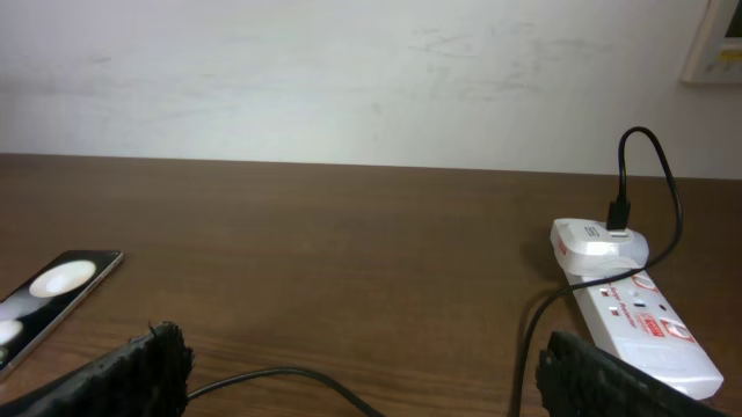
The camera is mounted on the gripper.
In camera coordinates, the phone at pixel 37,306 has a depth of 13.7 inches.
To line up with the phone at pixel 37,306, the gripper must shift left.
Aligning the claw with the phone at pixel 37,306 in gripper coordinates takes 12.2 inches left and 6.2 inches down.
